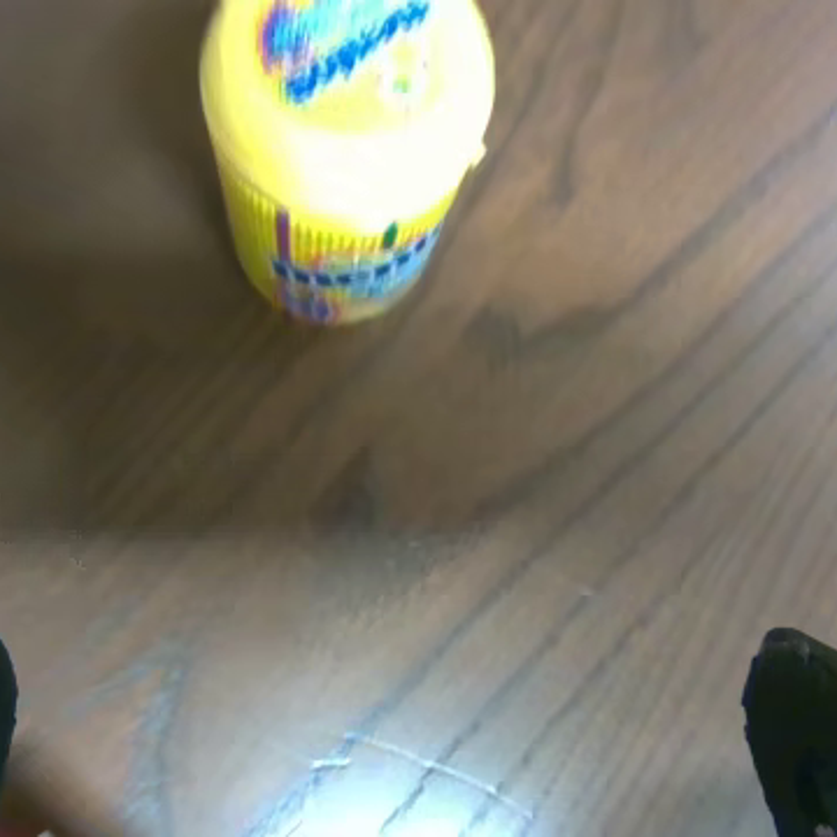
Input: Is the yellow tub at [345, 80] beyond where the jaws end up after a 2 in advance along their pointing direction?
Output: Yes
